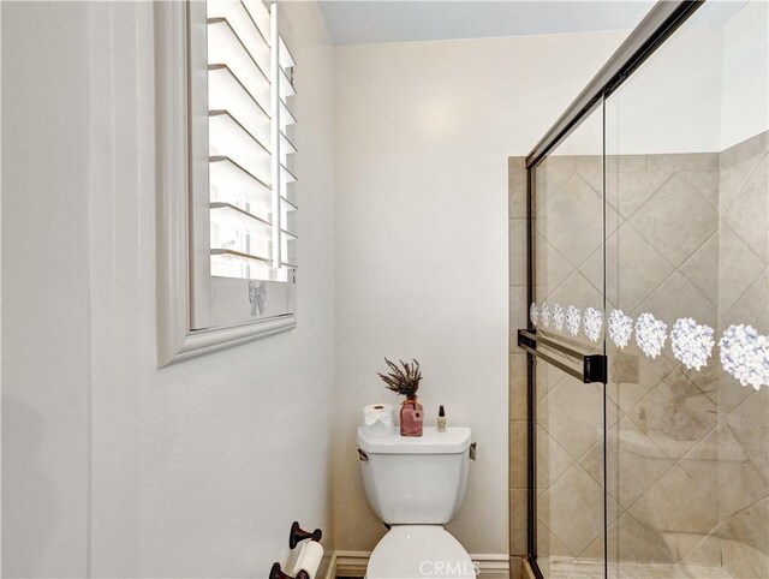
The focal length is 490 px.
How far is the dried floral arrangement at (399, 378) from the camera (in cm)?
197.1
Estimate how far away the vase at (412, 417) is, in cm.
187.2
